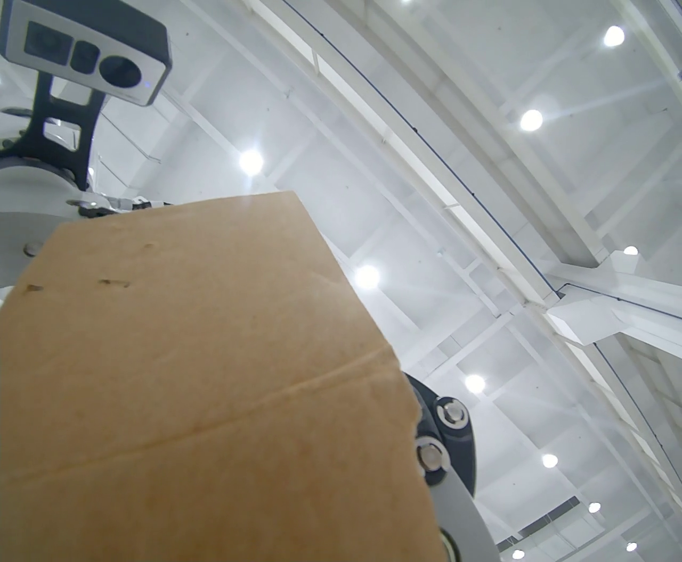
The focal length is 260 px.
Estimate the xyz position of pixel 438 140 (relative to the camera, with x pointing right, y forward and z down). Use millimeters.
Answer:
(1786, 4167, -2462)

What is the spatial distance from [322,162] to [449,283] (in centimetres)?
377.9

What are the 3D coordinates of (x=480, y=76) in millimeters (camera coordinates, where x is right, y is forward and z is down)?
(2171, 3494, -3089)

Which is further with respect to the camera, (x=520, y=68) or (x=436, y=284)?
(x=436, y=284)

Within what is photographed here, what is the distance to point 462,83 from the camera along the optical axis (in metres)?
3.35

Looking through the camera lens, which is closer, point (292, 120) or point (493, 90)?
point (493, 90)

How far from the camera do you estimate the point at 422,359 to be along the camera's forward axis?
19.064 ft

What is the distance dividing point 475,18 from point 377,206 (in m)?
3.17

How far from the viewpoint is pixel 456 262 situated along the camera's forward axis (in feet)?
17.64

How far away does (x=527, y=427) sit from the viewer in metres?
5.00

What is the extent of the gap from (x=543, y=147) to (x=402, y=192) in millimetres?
2317

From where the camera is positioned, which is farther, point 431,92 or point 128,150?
point 128,150

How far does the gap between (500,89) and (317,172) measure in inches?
134.38

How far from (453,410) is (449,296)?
6019 mm

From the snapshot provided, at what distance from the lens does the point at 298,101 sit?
4.78 m

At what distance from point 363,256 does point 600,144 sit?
14.020 feet

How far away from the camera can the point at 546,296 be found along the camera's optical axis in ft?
14.04

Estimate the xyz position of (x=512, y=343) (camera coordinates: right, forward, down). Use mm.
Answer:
(3680, 5060, 1123)

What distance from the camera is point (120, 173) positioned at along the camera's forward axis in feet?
17.49

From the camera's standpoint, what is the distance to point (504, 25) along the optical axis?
319.3 cm

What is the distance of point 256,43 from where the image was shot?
450.8cm
